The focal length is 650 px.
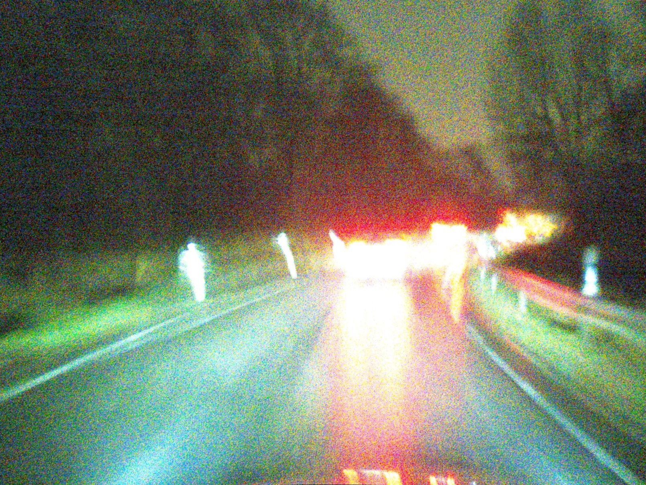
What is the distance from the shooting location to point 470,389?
650cm

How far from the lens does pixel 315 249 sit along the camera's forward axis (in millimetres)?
37909

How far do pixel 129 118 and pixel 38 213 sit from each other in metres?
7.79

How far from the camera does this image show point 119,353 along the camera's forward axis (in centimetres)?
794

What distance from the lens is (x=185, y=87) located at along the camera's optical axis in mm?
23577

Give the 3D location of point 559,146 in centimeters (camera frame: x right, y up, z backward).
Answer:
(1537, 592, -4220)

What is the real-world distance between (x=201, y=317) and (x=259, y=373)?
14.3ft

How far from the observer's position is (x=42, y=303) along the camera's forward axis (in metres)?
13.0

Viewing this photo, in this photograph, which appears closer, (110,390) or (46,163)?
(110,390)

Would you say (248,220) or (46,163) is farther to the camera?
(248,220)

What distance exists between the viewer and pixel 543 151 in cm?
4106

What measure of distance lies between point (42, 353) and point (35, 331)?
1.35 meters

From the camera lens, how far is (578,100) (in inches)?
1686

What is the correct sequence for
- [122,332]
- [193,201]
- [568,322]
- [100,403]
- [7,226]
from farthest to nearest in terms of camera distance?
[193,201]
[7,226]
[568,322]
[122,332]
[100,403]

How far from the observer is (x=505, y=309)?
12131mm

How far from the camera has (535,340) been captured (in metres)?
9.03

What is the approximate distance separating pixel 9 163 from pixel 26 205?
1.74m

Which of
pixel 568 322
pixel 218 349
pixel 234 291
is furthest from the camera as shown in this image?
pixel 234 291

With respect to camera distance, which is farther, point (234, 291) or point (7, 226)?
point (7, 226)

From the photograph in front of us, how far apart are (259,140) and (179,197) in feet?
23.7

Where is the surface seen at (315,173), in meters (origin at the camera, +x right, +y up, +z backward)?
(-0.47, 4.00, -39.48)

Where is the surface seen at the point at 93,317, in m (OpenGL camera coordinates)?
(-3.68, -1.15, -10.50)

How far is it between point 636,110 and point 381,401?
28.6 metres
